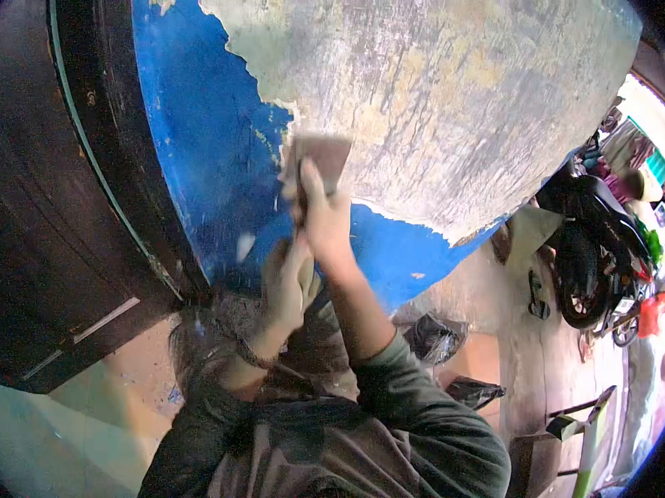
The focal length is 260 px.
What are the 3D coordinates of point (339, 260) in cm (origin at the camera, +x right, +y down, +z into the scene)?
(0.8, 1.3, 28.8)

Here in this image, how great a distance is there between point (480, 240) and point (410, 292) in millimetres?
270

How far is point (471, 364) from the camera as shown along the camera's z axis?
86.8 centimetres

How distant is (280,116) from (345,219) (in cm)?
14.8

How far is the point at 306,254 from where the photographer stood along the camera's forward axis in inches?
11.66

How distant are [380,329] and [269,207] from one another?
247 mm

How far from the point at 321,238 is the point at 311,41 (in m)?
0.214

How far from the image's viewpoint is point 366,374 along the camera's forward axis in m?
0.338

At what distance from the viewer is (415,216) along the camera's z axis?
403 mm

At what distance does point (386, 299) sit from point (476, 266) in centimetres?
67.1

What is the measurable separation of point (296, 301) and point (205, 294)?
0.344 meters

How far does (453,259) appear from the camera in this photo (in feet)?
1.648

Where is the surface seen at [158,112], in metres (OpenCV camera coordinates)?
(-0.221, -0.175, 0.238)

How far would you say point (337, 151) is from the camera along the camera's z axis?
0.949 ft

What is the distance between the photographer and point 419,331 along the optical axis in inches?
30.99

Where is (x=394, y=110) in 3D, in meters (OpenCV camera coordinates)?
(0.073, -0.156, 0.254)

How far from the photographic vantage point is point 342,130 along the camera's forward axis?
11.27 inches

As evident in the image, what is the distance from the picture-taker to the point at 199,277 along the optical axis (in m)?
0.540
